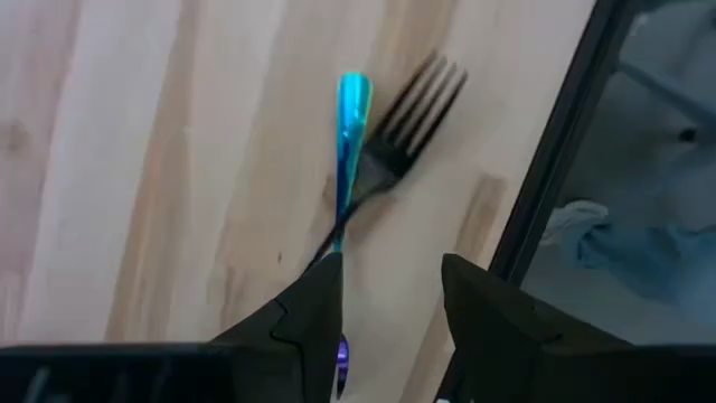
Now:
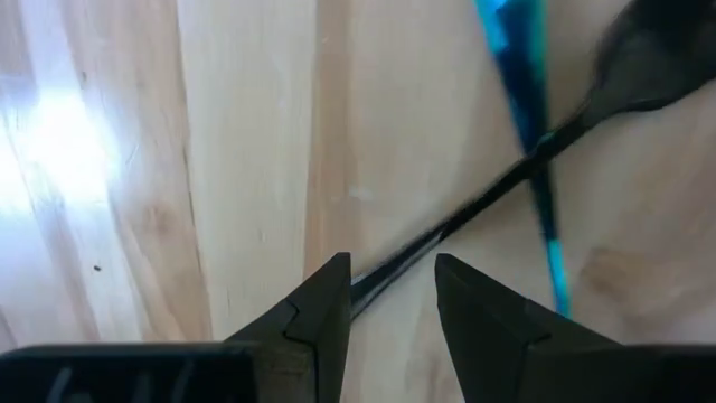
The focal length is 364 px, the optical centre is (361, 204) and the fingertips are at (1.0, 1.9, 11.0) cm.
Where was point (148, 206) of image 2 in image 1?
[6, 125]
